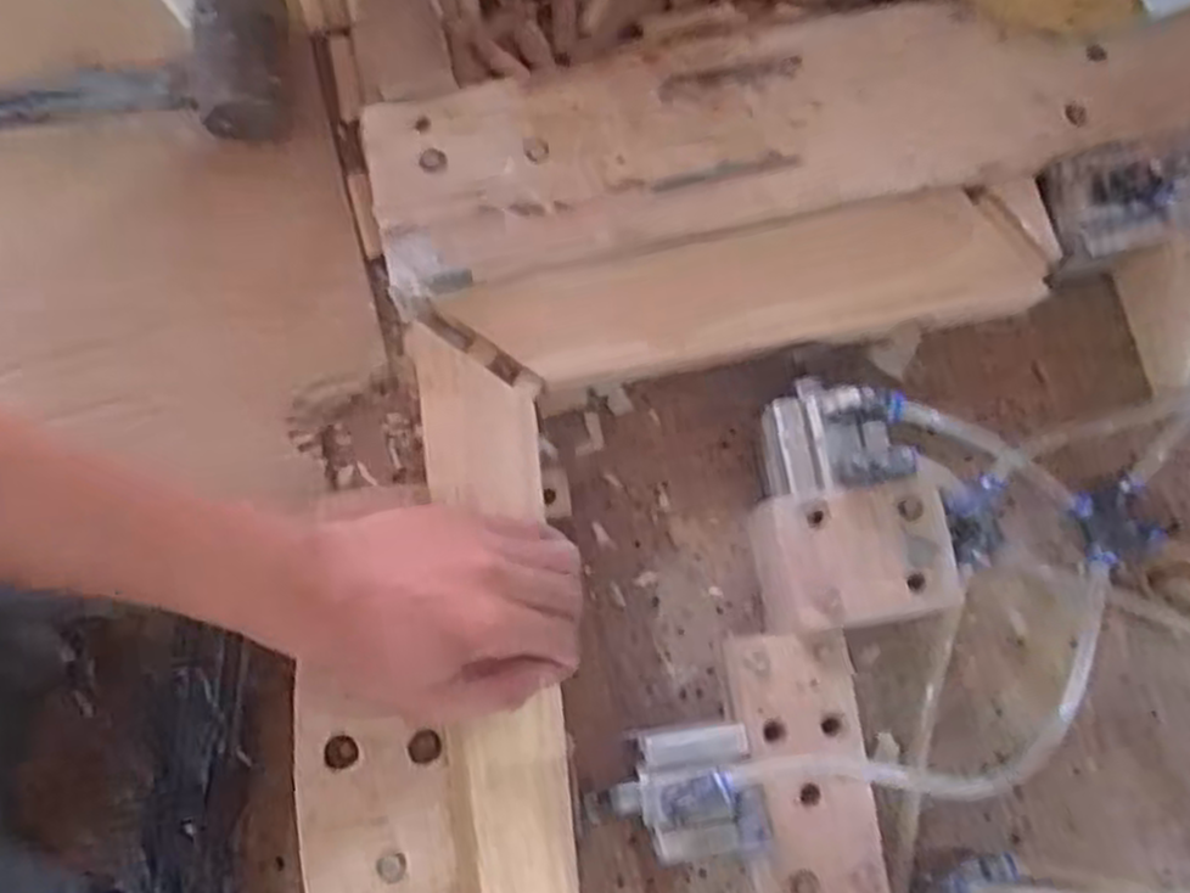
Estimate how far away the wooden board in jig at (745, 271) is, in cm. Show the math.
Edge pixels: (452, 321), (1042, 222)
Real size ≈ 29.7 cm
Size in pixels = √((1042 − 452)² + (321 − 222)²) = 598 px
Focal length ≈ 980 px
Depth = focal length × real size ÷ size in pixels = 980 × 29.7 ÷ 598 = 48.7 cm
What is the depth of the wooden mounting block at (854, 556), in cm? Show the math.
Edge pixels: (755, 571), (952, 542)
Real size ≈ 9.0 cm
Size in pixels = √((952 − 755)² + (571 − 542)²) = 199 px
Depth = focal length × real size ÷ size in pixels = 980 × 9.0 ÷ 199 = 44.3 cm
